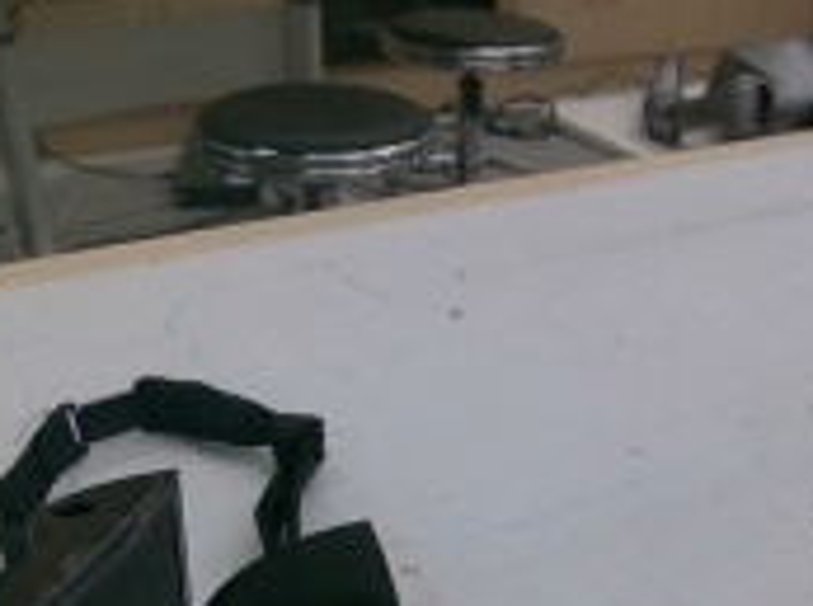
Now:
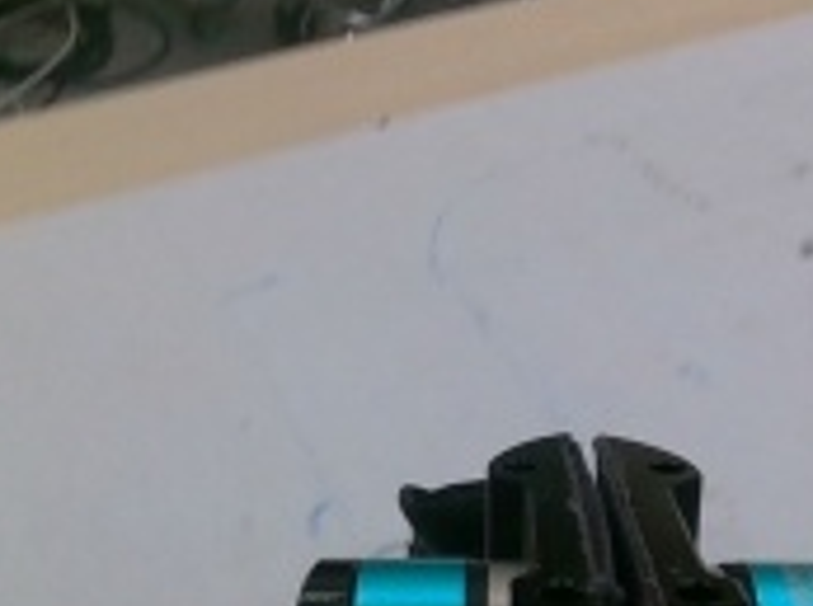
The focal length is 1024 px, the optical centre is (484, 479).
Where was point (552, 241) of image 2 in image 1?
[261, 314]
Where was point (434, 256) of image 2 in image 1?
[170, 323]
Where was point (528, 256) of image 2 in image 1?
[241, 321]
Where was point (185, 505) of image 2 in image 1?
out of view
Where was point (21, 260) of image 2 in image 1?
out of view
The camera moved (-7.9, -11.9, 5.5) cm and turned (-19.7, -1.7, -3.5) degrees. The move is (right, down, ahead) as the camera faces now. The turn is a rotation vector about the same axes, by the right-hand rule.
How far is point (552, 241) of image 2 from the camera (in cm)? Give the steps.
Match in image 1: (261, 314)
Lens distortion: small
Without the rotation = (261, 314) rotated by (19.7, 1.7, 3.5) degrees = (290, -98)
Shift in y = -98 - 241 = -339 px
Pixels from centre = -98 - 479 = -577 px
Depth = (focal length * move down - pixels from centre * move ahead) / shift = (1024 * (-11.9) - (-577) * 5.5) / (-339) = (-12185.6 - (-3173.5)) / (-339) = -9012.1 / (-339) = 26.6 cm
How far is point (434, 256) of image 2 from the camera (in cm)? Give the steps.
Match in image 1: (170, 323)
Lens distortion: small
Without the rotation = (170, 323) rotated by (19.7, 1.7, 3.5) degrees = (189, -92)
Shift in y = -92 - 256 = -348 px
Pixels from centre = -92 - 479 = -571 px
Depth = (focal length * move down - pixels from centre * move ahead) / shift = (1024 * (-11.9) - (-571) * 5.5) / (-348) = (-12185.6 - (-3140.5)) / (-348) = -9045.1 / (-348) = 26.0 cm
